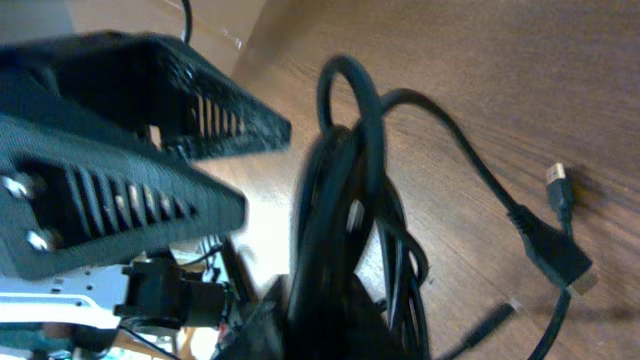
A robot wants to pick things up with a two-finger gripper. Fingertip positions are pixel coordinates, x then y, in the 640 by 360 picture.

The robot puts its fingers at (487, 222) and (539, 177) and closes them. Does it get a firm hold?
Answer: No

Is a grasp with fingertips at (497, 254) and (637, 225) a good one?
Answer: Yes

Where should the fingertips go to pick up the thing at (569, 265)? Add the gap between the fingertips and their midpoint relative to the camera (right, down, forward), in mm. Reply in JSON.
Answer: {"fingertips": [[520, 263], [586, 219]], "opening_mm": 45, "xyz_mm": [143, 39, 196]}

